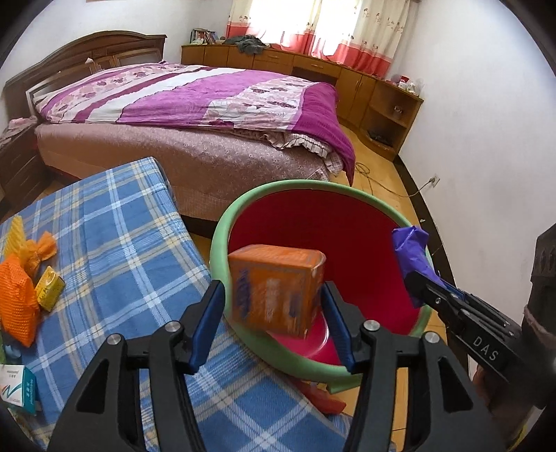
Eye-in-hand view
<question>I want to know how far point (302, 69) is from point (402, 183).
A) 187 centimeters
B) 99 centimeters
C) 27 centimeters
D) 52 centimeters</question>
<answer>A</answer>
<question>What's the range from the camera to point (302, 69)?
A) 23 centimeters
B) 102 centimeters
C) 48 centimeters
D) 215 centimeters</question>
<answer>D</answer>
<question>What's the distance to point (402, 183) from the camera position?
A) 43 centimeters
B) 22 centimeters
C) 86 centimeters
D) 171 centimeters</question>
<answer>D</answer>
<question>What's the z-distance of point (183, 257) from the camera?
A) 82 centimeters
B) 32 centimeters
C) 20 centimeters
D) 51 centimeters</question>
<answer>C</answer>
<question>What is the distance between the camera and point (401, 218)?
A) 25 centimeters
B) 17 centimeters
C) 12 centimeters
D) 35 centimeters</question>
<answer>A</answer>
